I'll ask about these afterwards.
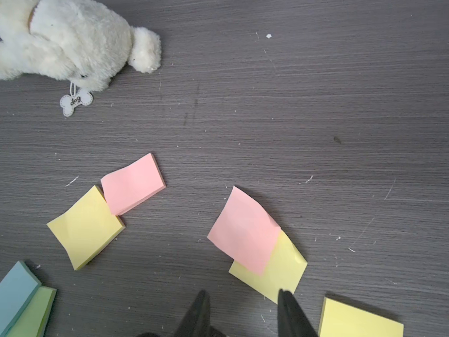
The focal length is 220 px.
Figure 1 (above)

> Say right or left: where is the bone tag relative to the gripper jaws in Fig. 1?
left
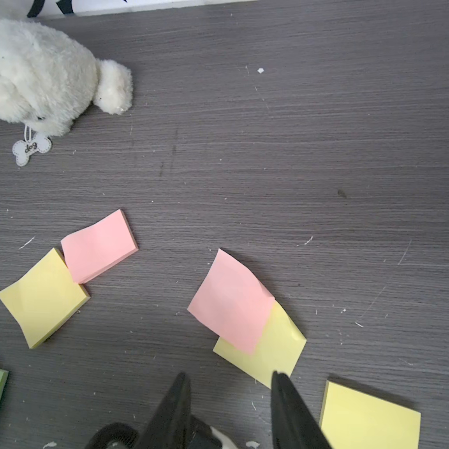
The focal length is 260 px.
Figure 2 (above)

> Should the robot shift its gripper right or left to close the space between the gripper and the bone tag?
left
